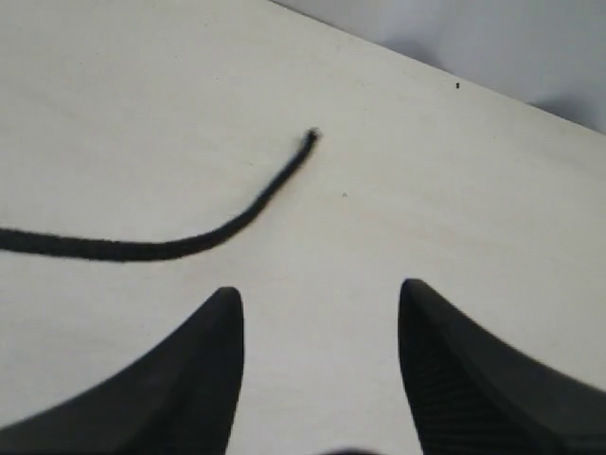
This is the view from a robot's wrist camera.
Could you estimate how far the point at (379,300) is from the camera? Maybe 28 centimeters.
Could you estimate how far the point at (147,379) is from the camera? Maybe 7 centimeters.
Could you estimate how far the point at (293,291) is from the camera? Maybe 27 centimeters.
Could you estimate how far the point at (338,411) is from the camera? Maybe 25 centimeters.
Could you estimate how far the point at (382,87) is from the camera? Maybe 37 centimeters.
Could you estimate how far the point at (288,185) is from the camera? Maybe 30 centimeters.
